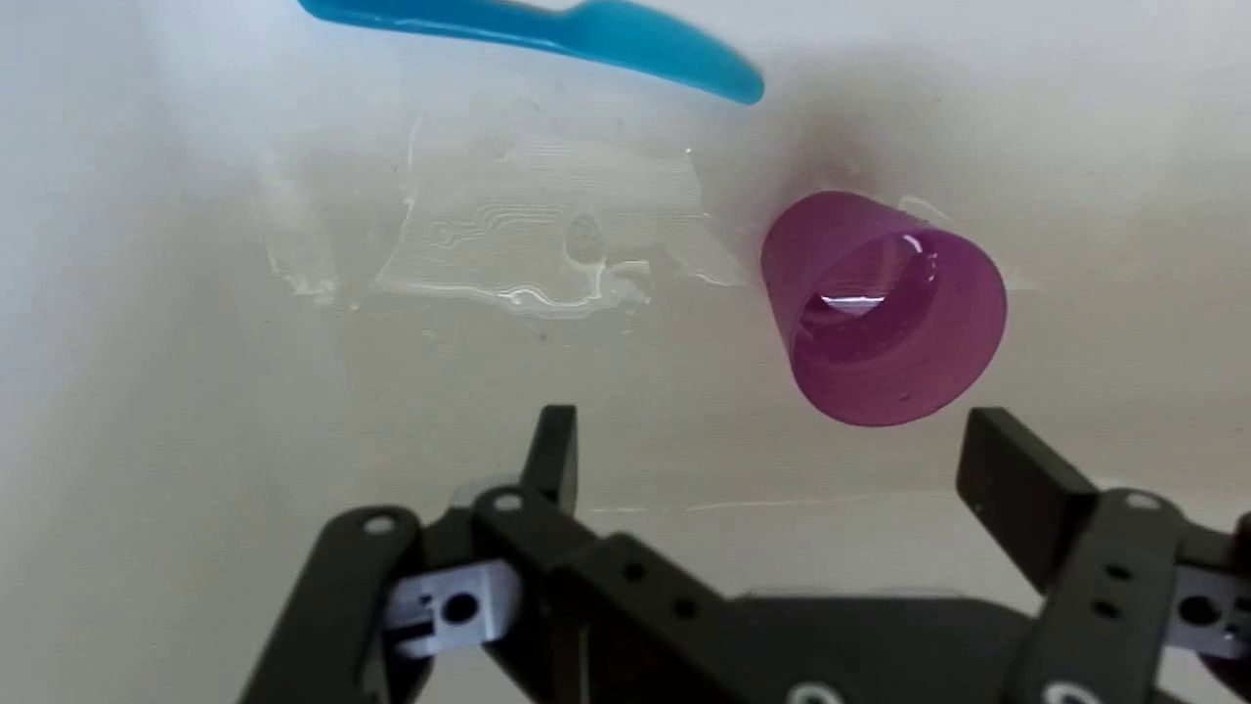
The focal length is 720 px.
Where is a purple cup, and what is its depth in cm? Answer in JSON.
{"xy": [887, 299], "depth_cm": 31.0}
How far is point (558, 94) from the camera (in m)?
0.275
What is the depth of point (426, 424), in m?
0.344
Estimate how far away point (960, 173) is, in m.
0.307
